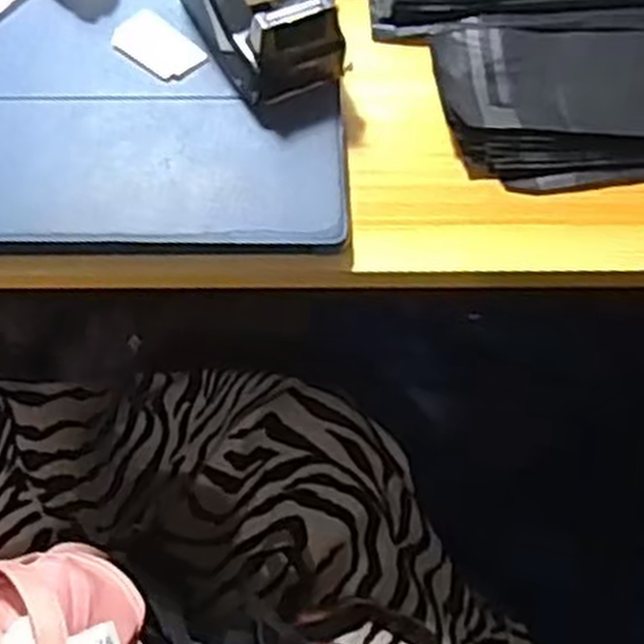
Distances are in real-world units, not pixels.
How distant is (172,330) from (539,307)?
469mm

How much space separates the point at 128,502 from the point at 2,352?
1.945ft

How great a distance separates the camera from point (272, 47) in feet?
1.304

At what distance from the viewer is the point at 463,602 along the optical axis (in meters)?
0.558

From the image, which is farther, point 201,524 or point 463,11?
point 201,524

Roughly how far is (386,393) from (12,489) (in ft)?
1.348

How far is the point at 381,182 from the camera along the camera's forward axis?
1.404 feet

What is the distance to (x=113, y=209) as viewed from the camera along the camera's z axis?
39.4 cm

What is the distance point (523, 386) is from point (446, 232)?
39.8 cm

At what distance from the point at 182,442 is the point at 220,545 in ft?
0.290

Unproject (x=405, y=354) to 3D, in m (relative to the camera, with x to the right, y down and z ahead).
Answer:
(0.067, 0.025, 0.829)

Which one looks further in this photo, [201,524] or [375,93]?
[201,524]

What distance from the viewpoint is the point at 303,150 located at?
1.367 feet

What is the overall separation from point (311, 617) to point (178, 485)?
0.468 ft

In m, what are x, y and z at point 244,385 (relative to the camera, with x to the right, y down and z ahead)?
(-0.058, 0.043, 0.644)

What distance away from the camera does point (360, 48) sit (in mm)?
457

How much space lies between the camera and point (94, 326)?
107.2cm

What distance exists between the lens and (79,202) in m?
0.393

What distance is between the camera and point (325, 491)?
0.543 metres

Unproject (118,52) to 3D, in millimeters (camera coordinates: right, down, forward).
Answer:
(-102, -135, 431)
